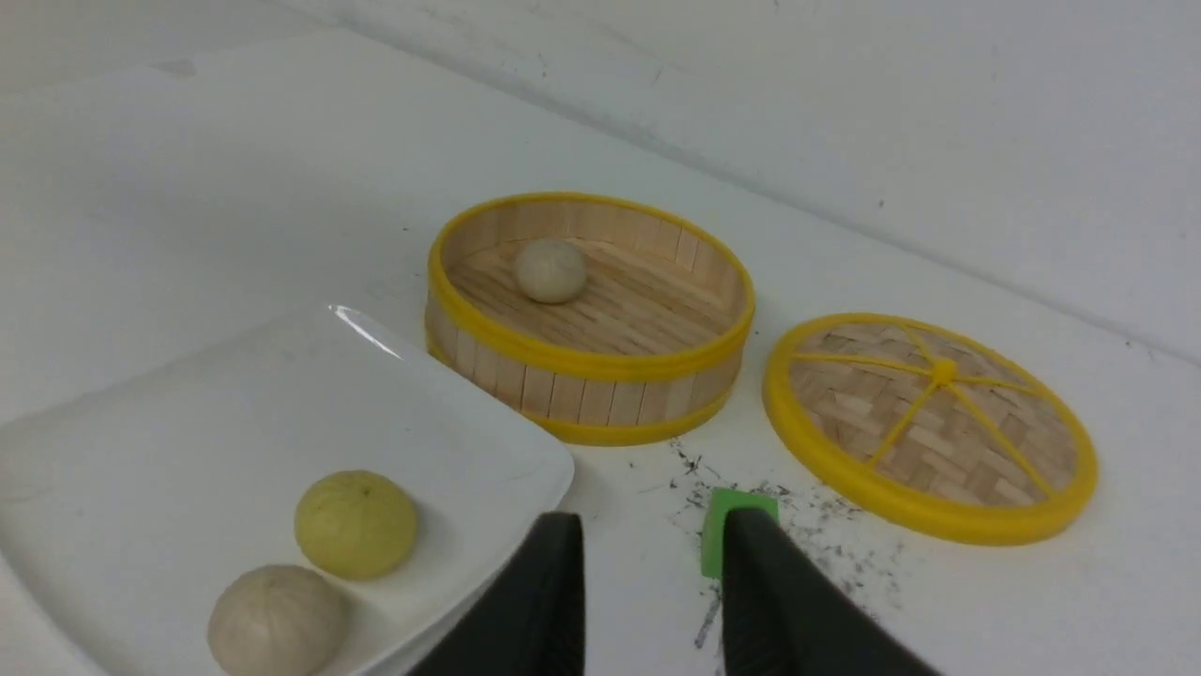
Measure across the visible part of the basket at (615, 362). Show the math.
Physical size ≈ 20.4 cm
Opposite edges: (430, 280), (741, 357)
Apparent size = √((741 − 430)² + (357 − 280)²) = 320 px
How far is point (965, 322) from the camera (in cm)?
72.0
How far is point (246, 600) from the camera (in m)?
0.344
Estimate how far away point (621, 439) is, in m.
0.523
